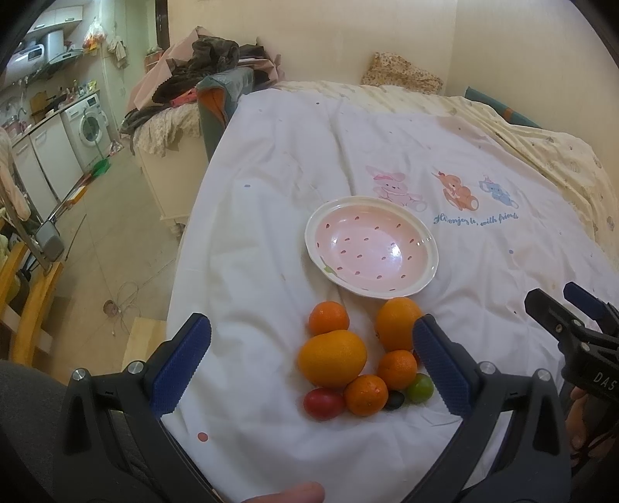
- Quick one: the red fruit or the spot at (252, 299), which is farther out from the camera?
- the spot at (252, 299)
- What's the distance from my viewpoint to the pink strawberry-pattern plate? A rough figure will do.
- 11 inches
- At which pixel can you see the floor, and how far away, in inches?
- (116, 232), 41 inches
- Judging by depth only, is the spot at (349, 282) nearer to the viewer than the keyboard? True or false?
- This image doesn't seem to have a keyboard in it.
